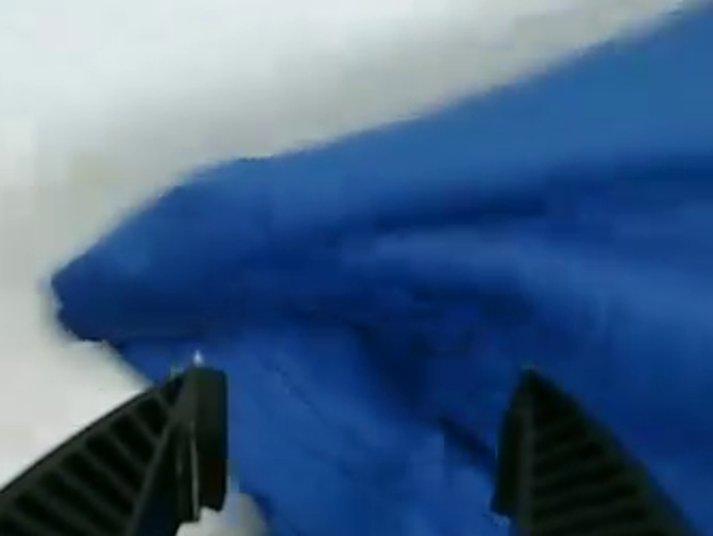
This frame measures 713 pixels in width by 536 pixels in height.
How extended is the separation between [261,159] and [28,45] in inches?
1.70

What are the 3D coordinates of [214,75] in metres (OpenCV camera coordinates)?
(-0.023, -0.032, 0.159)

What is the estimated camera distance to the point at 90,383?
0.607ft

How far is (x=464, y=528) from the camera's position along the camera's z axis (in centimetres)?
19.6

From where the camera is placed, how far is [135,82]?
0.16 metres

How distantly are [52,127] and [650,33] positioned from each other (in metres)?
0.10

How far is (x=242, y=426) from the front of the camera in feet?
0.60

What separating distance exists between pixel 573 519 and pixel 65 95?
10.5 centimetres

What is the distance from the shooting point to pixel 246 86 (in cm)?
16.1

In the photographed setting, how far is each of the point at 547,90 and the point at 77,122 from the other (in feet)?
0.26

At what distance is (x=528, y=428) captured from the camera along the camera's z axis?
0.12 m

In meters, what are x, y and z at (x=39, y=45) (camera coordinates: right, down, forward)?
(-0.052, -0.036, 0.154)

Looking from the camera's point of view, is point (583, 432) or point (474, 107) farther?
point (474, 107)

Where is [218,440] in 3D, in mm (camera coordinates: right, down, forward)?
(-18, 22, 124)

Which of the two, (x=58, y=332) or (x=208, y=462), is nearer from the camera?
(x=208, y=462)

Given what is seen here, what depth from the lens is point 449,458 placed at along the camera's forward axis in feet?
0.63

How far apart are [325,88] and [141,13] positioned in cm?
3.3

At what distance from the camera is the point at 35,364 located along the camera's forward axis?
182mm

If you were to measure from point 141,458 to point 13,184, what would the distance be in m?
0.07

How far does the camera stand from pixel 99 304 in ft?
0.57
